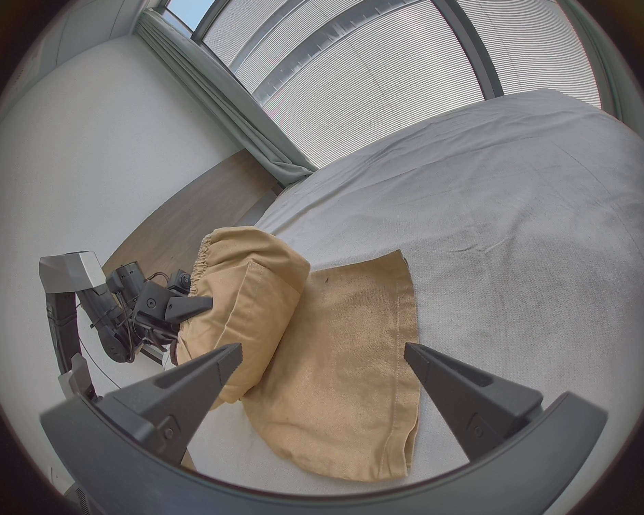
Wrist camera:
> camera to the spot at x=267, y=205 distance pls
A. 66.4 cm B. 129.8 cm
B.
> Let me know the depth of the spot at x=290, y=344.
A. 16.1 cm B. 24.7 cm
B.
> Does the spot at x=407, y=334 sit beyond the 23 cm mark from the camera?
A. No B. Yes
A.
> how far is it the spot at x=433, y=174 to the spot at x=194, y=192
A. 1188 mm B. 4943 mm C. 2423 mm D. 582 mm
A.
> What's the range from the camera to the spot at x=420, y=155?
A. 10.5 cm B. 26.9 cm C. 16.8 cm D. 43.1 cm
D.
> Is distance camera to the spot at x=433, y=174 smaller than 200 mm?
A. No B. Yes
A.
